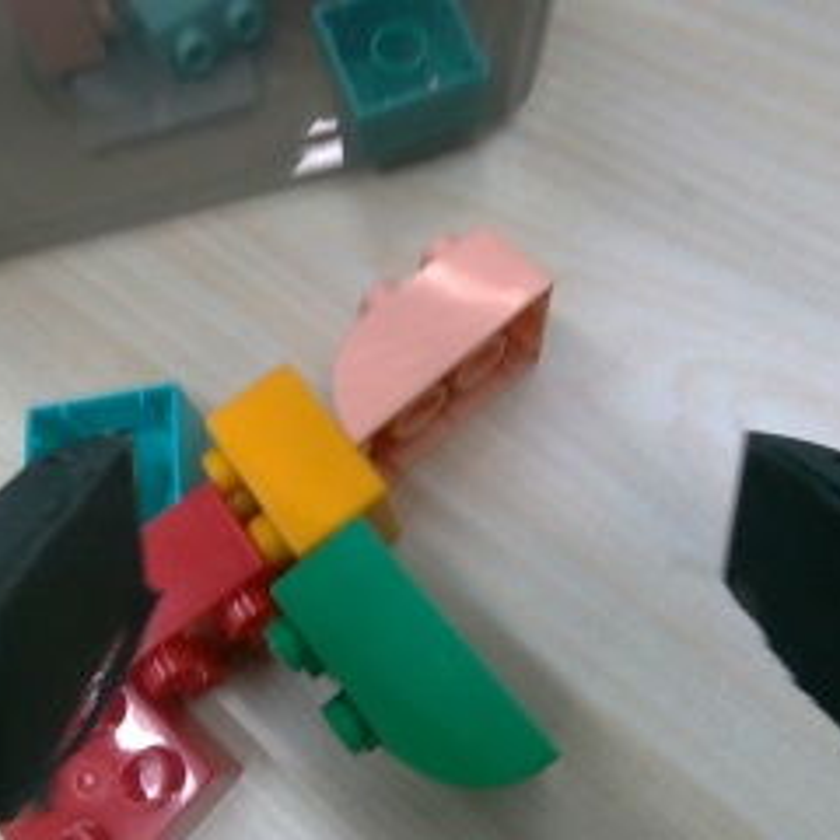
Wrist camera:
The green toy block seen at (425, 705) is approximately 2.5 centimeters in width.
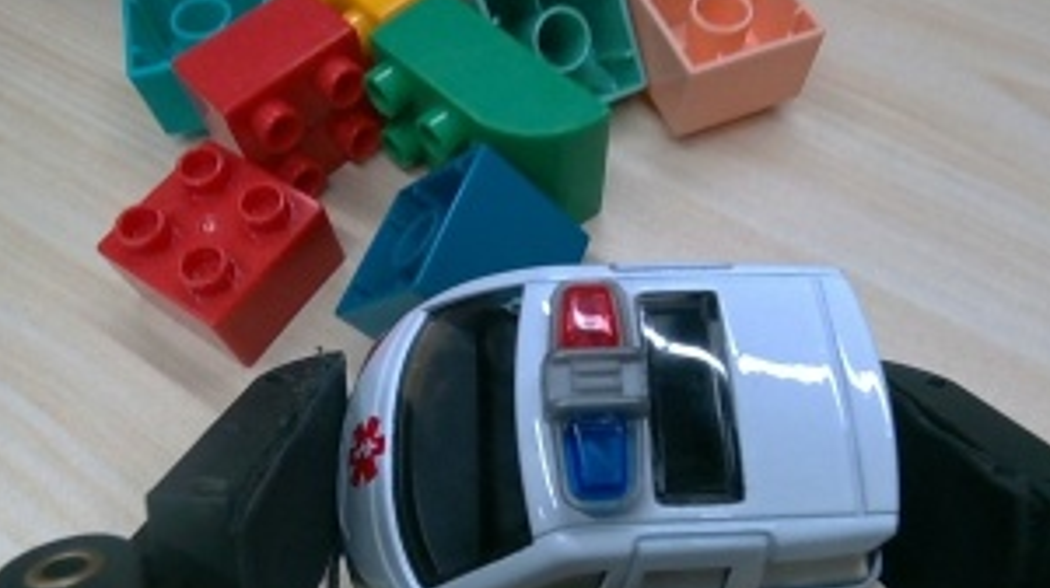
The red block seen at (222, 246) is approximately 3.5 centimeters in width.
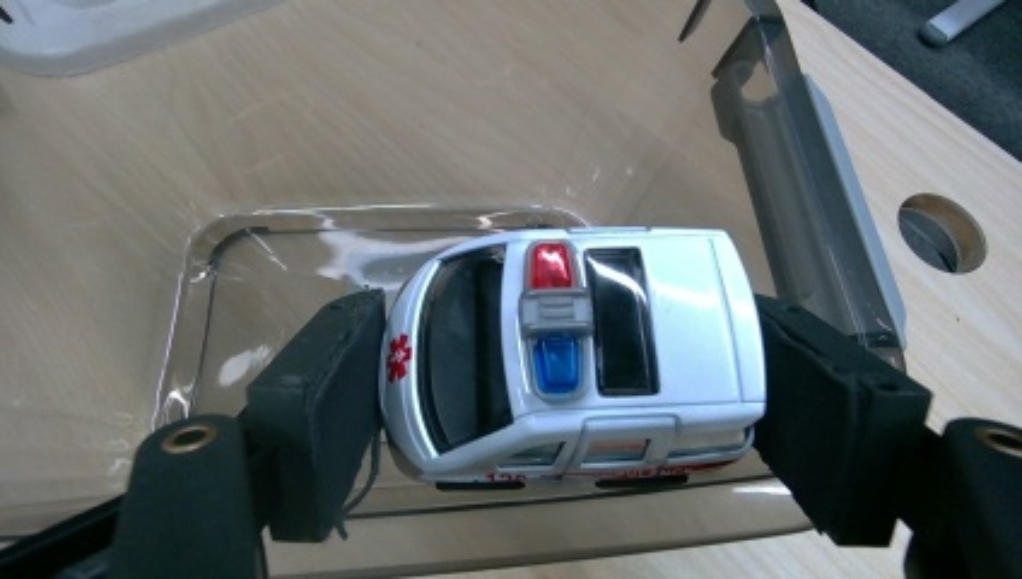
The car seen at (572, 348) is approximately 3.8 centimeters in width.
